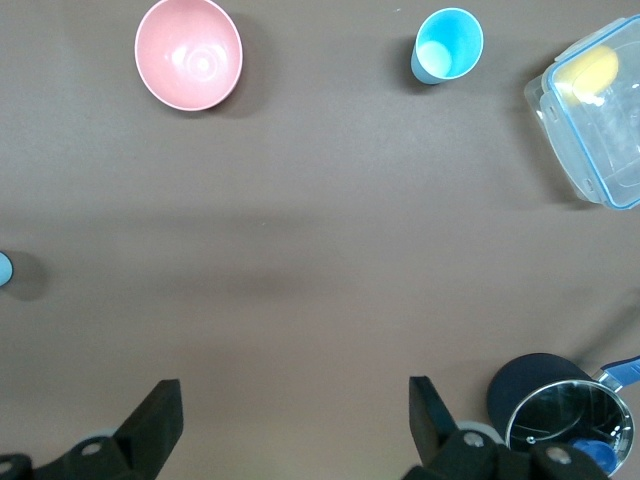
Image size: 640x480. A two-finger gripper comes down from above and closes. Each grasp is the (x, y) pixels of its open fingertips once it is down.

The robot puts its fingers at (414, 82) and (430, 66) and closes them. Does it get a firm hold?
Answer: Yes

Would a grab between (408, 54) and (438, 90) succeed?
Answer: Yes

